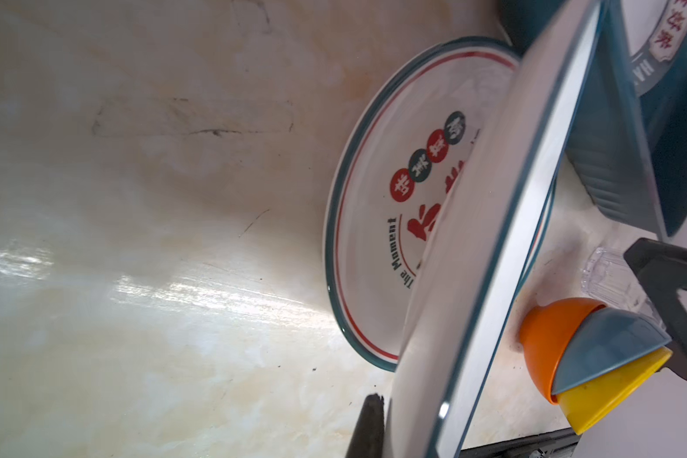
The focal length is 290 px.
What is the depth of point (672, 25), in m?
0.238
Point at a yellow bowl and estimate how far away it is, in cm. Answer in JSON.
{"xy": [590, 399], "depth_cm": 25.2}
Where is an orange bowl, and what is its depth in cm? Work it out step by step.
Pixel: (553, 321)
Edge pixels: (532, 378), (571, 298)
Size in the image = √((571 - 532)² + (378 - 298)²) = 89 px
Actual size ≈ 8.9 cm
Distance from the camera = focal length × actual size / size in the image = 290 × 8.9 / 89 = 29.0 cm
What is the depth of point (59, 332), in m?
0.111
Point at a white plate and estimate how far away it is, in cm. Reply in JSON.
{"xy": [422, 169], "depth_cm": 18.0}
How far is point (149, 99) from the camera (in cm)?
10.5
